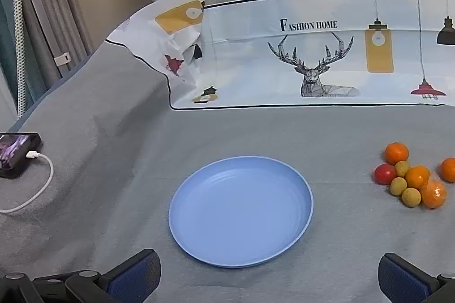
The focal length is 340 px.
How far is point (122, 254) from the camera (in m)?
0.430
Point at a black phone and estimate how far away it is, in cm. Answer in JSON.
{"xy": [0, 153], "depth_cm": 35.3}
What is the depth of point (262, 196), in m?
0.483
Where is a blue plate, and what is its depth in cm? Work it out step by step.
Pixel: (239, 212)
Edges: (169, 211), (312, 211)
Apparent size = 312 - 169 = 143 px
True size ≈ 19.9 cm
Depth = focal length * true size / apparent size = 340 * 19.9 / 143 = 47.3 cm
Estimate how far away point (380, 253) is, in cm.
39.7
